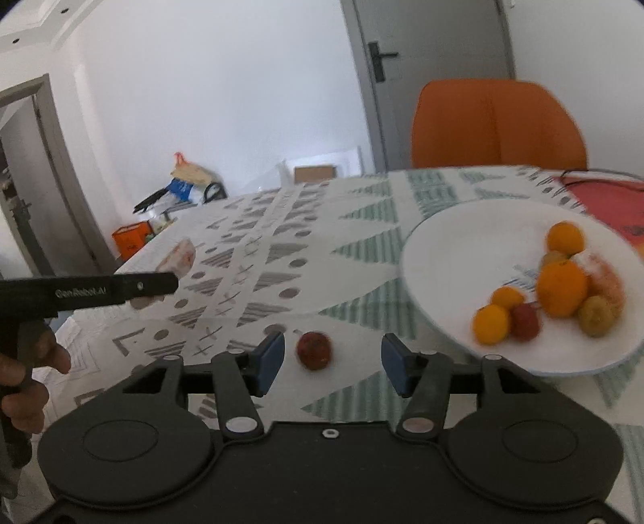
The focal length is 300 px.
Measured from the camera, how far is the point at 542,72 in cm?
88.8

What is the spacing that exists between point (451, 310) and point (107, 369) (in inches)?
12.39

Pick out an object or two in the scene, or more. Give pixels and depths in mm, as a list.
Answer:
- small red fruit (315, 350): 189 mm

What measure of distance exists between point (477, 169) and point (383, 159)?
1.269m

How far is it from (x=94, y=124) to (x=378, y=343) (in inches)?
111.29

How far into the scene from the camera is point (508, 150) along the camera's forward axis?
630 millimetres

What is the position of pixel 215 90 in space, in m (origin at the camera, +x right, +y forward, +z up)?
(-0.718, 1.539, 1.091)

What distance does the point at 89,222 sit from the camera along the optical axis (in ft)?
6.690

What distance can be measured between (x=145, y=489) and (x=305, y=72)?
1782 mm

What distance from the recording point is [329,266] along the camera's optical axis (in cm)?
29.2

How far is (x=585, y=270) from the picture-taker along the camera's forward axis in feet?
0.515

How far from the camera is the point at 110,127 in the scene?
1733 millimetres

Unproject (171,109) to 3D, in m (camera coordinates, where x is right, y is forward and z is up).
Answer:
(-1.084, 1.635, 1.064)

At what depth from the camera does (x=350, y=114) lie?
5.002 feet

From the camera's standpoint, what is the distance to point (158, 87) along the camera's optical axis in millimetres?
1545

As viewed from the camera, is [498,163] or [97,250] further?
[97,250]

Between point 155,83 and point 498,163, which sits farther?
point 155,83

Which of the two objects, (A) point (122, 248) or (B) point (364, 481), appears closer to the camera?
(B) point (364, 481)
